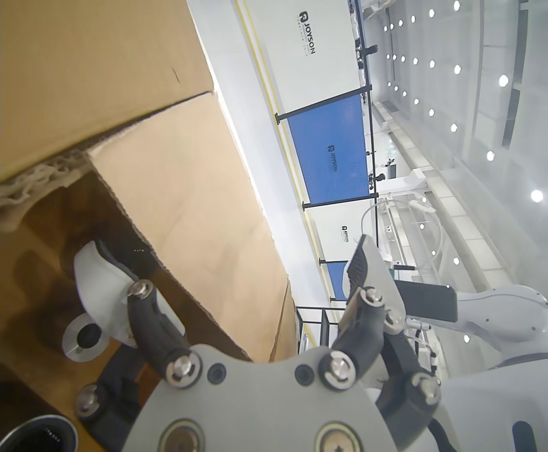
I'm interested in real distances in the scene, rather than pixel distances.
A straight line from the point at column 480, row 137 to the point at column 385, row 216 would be 2.68 metres long.
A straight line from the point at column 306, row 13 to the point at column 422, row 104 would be 5.35 metres long.
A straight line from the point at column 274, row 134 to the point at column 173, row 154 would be 2.91 metres long.
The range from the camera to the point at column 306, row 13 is 1.87 metres.
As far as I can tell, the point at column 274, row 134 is 2.73 metres from the camera.
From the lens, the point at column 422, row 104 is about 5.27 metres away.
